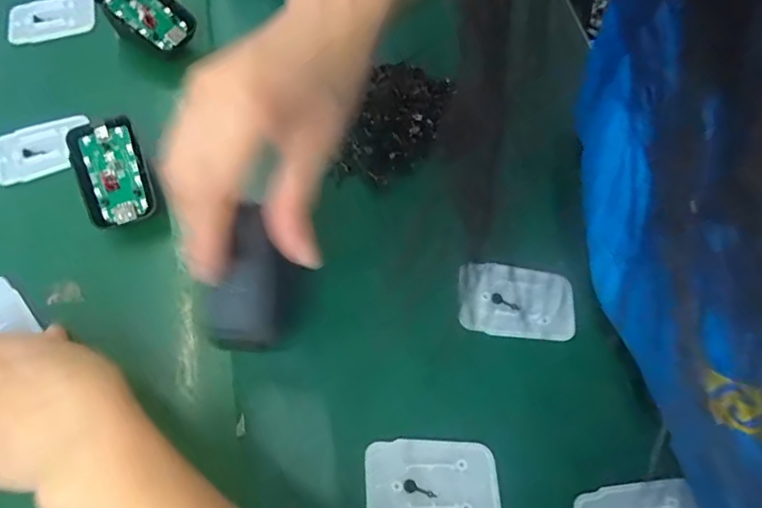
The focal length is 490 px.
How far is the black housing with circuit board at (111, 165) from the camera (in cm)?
31.9
